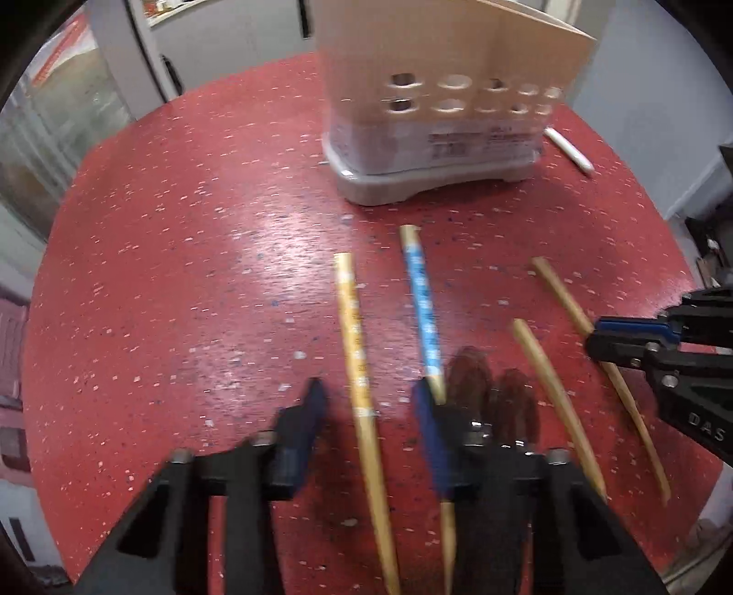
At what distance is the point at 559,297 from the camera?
140 mm

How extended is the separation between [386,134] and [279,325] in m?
0.108

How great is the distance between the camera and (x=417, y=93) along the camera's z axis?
9.4cm

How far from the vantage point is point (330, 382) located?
0.418 feet

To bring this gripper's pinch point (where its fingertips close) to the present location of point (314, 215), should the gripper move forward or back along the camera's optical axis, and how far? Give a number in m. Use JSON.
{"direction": "forward", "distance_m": 0.030}

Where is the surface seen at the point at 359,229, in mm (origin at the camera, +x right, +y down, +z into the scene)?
(-6, -47, 157)

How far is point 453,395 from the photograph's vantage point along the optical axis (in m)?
0.124

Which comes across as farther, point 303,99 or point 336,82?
point 303,99

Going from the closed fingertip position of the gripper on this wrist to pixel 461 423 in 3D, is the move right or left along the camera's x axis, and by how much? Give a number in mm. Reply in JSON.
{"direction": "right", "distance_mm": 32}

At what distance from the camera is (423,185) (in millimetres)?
153

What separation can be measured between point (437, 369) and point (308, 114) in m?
0.237

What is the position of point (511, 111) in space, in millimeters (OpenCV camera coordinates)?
(76, -108, 109)

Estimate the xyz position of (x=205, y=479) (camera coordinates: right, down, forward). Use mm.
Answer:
(-50, 50, 63)

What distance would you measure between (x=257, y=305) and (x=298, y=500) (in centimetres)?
10.0

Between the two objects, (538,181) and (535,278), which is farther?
(538,181)

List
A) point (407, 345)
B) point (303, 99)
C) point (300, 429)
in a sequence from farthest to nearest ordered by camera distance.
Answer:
point (303, 99), point (407, 345), point (300, 429)

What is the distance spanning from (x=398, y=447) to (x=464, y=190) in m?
0.160

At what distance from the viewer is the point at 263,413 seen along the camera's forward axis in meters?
0.122

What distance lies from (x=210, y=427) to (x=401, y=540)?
109 millimetres

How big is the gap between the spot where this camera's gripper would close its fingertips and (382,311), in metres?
0.037

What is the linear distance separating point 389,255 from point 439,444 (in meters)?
0.101

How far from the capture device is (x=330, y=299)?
14.2cm

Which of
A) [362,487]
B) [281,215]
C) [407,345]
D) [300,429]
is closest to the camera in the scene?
[300,429]

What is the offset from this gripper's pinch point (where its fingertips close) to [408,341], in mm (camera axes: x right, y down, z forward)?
(19, -21, 4)

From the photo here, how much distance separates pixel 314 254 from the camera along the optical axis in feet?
0.495

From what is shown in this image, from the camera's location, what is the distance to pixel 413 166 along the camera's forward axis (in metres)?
0.140
